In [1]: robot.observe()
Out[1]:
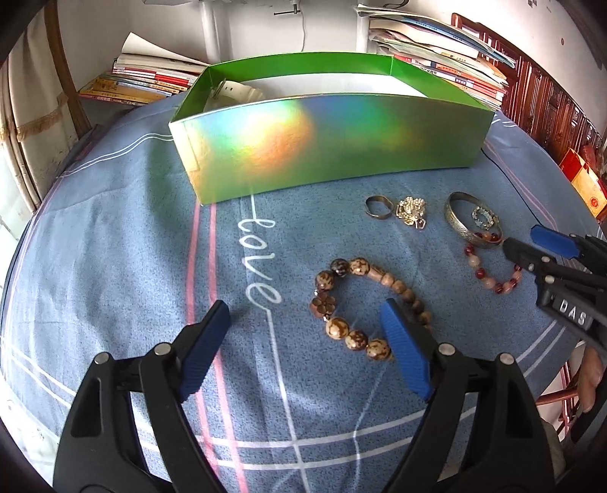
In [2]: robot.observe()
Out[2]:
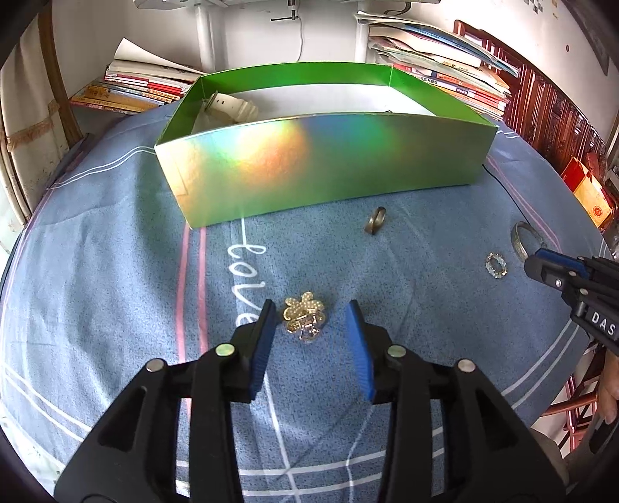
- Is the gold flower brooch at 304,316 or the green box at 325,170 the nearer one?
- The gold flower brooch.
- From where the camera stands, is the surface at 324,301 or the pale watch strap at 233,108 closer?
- The surface at 324,301.
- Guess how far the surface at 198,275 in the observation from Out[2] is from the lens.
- About 14.1 centimeters.
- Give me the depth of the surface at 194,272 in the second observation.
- About 14.1 centimeters.
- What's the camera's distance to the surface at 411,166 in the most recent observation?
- About 16.7 centimeters.
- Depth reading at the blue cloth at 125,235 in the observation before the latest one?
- About 15.3 centimeters.
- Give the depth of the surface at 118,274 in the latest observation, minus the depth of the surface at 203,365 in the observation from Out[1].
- 6.0 centimeters.
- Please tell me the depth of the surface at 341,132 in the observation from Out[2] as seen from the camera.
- About 13.0 centimeters.
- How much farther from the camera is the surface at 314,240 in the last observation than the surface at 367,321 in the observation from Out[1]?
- 4.2 centimeters.
